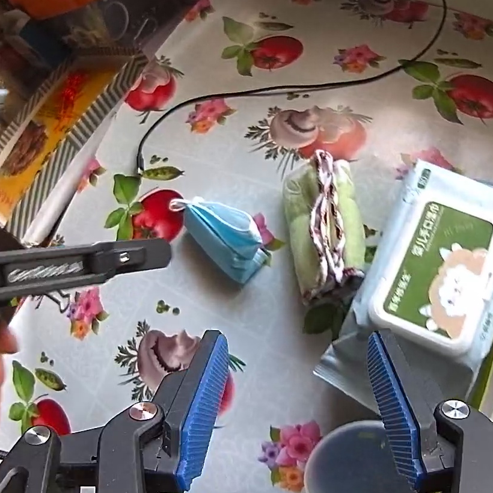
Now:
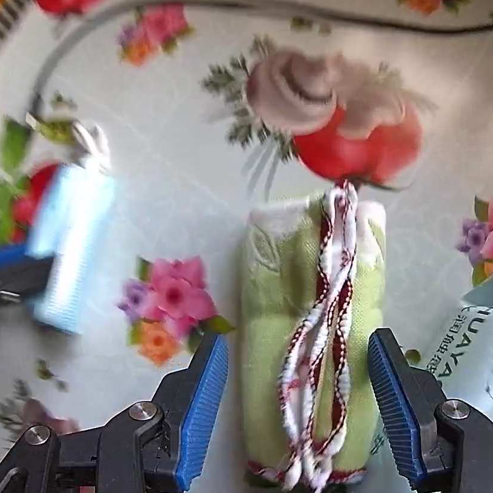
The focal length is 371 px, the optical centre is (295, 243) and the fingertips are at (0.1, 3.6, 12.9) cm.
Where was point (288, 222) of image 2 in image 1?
[301, 171]
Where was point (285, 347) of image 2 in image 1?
[309, 221]
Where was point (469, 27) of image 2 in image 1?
[386, 72]
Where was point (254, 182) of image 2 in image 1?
[283, 173]
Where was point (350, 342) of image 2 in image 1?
[338, 206]
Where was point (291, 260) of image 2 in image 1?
[306, 185]
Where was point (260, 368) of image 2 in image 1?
[300, 239]
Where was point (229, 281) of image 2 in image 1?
[279, 220]
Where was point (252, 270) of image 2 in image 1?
[289, 199]
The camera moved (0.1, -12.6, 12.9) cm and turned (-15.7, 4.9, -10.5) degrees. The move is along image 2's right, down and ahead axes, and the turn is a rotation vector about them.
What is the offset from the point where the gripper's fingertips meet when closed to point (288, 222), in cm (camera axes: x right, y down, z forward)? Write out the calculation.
Match in image 1: (301, 171)
Lens distortion: small
Corrected for the turn = (301, 171) rotated by (15.7, -4.9, 10.5) degrees = (293, 57)
Parallax in y = 57 - 222 = -165 px
Pixels from centre = 57 - 243 = -186 px
Depth = (focal length * move down - pixels from centre * move ahead) / parallax = (371 * (-12.6) - (-186) * 12.9) / (-165) = (-4674.6 - (-2399.4)) / (-165) = -2275.2 / (-165) = 13.8 cm
Right of the camera = (x - centre x) * depth / focal length = (288 - 295) * 13.8 / 371 = -0.3 cm
Down from the camera = (y - centre y) * depth / focal length = (222 - 243) * 13.8 / 371 = -0.8 cm
From the fingertips = (right, down, depth) - fingertips = (-0.3, -0.8, 13.8) - (0.1, 3.6, 12.9) = (-0.4, -4.4, 0.9) cm
Would the fingertips close on that exact spot? no
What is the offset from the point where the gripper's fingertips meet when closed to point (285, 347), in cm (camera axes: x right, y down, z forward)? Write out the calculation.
Match in image 1: (309, 221)
Lens distortion: small
Corrected for the turn = (309, 221) rotated by (15.7, -4.9, 10.5) degrees = (291, 115)
Parallax in y = 115 - 347 = -232 px
Pixels from centre = 115 - 243 = -128 px
Depth = (focal length * move down - pixels from centre * move ahead) / parallax = (371 * (-12.6) - (-128) * 12.9) / (-232) = (-4674.6 - (-1651.2)) / (-232) = -3023.4 / (-232) = 13.0 cm
Right of the camera ~ -0.3 cm
Down from the camera ~ 3.8 cm
From the fingertips = (right, down, depth) - fingertips = (-0.3, 3.8, 13.0) - (0.1, 3.6, 12.9) = (-0.4, 0.2, 0.1) cm
Would the fingertips close on that exact spot? yes
